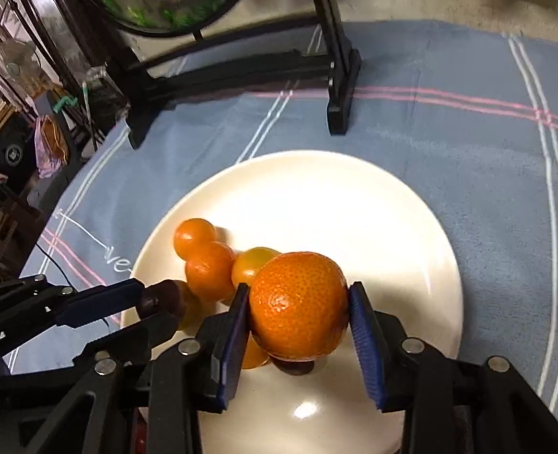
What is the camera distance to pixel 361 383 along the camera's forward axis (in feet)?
0.53

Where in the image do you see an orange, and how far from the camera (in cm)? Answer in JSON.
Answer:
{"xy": [299, 306], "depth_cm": 10.2}

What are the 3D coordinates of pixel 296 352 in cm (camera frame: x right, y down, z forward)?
(0.6, 4.7, 10.3)

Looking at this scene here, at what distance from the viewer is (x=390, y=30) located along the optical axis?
34.9 cm

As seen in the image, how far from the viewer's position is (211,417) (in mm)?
180

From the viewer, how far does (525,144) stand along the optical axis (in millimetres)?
185

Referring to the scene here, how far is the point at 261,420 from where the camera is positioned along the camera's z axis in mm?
170

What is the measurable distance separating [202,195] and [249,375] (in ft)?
0.53

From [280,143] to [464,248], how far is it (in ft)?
0.70

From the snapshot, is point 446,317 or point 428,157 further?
point 428,157

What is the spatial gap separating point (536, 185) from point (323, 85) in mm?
274

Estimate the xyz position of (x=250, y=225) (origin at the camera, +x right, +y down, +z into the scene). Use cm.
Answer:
(-2.4, -0.1, 25.4)

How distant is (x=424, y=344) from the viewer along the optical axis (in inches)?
2.99

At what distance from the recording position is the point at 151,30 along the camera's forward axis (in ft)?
1.02

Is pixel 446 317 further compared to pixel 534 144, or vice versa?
pixel 534 144

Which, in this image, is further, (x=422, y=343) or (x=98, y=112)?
(x=98, y=112)

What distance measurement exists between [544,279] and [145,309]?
257mm

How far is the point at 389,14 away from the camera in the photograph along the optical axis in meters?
0.70
